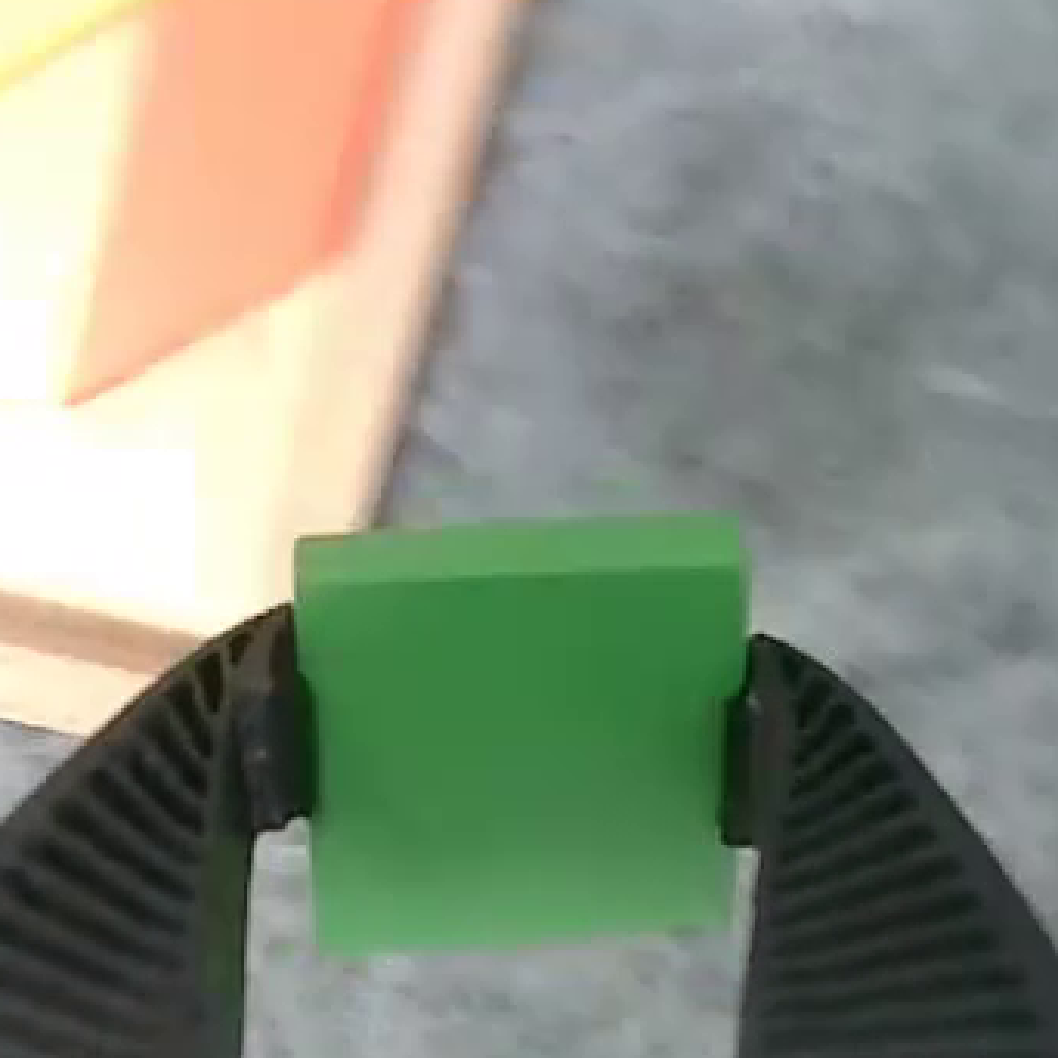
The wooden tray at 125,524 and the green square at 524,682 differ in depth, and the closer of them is the green square.
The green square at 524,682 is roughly 36 mm across.
